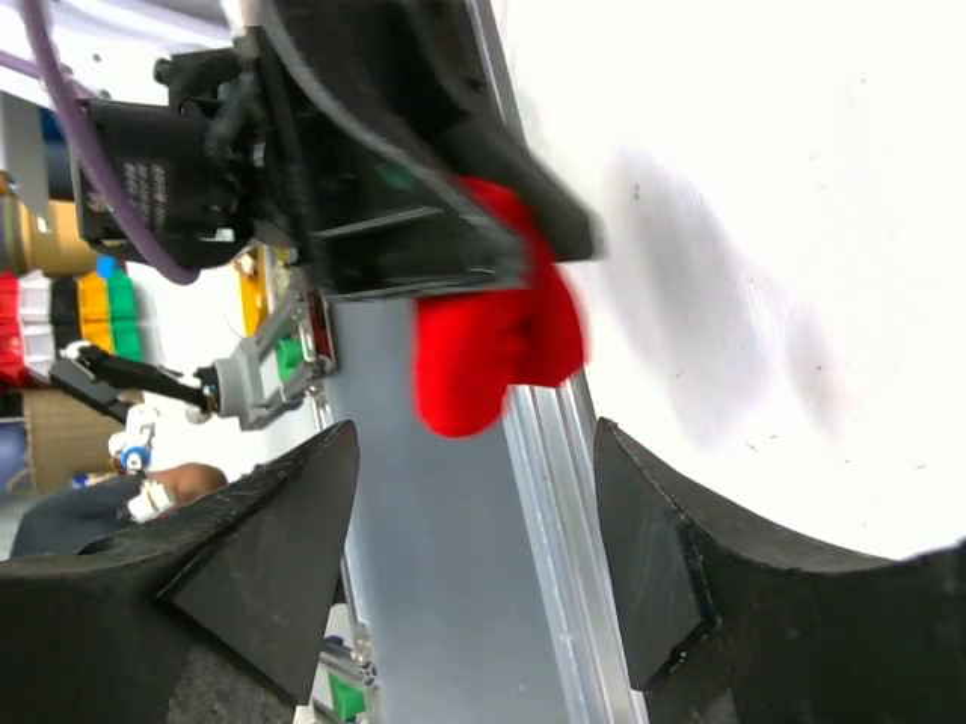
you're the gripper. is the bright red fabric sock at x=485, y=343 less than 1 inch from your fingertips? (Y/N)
N.

